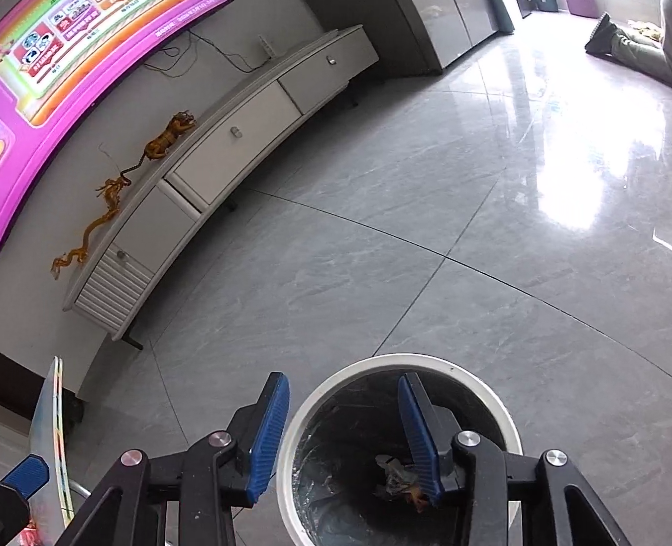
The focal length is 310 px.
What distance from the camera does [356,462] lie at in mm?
353

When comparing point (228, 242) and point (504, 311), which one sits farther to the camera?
point (228, 242)

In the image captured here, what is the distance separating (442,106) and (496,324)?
0.92m

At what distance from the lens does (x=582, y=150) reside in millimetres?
626

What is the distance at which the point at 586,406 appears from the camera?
0.35m

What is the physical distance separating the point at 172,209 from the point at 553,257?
3.904ft

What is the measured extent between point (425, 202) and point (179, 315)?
930 mm

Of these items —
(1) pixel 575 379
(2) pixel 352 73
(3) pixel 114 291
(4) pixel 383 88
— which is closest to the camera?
(1) pixel 575 379

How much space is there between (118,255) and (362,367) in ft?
3.43

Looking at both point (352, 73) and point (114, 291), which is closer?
point (114, 291)

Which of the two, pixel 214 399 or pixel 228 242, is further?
pixel 228 242

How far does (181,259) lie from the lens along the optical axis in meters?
1.28

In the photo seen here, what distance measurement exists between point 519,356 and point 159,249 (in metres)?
1.18

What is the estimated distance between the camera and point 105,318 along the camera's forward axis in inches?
37.30

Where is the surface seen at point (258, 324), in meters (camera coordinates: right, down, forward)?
(-0.213, 0.138, 0.813)

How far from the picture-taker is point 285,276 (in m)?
0.86

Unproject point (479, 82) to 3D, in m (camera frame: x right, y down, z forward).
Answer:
(0.613, -0.855, 1.046)

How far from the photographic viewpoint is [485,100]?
949mm

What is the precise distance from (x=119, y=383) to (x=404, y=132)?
156.3 cm

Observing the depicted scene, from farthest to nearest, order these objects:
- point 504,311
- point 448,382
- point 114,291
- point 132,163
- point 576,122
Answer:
point 132,163 → point 114,291 → point 576,122 → point 504,311 → point 448,382

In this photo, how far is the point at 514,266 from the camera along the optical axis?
562 millimetres

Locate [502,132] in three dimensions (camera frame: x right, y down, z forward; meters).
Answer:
(0.525, -0.465, 0.806)

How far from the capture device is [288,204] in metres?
1.08
